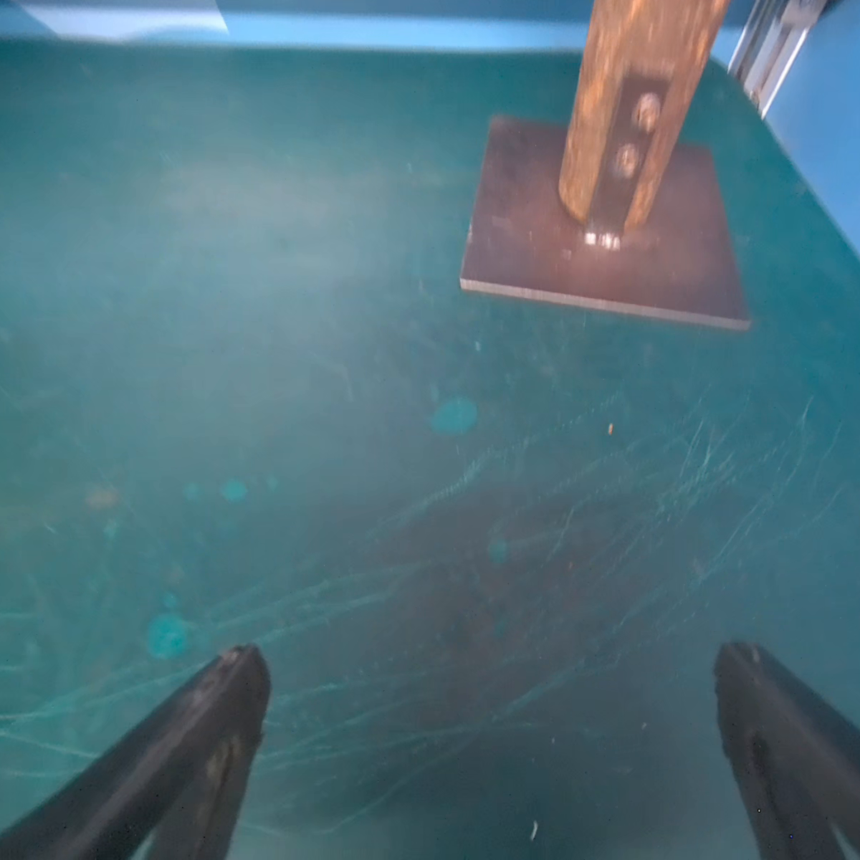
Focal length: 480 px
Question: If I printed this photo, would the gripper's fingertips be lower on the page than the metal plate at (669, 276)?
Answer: yes

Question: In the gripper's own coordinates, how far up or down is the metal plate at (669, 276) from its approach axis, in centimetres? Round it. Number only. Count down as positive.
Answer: -3

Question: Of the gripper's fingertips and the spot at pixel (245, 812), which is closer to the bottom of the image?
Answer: the spot at pixel (245, 812)

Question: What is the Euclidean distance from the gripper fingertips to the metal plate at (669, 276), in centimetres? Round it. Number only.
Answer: 22

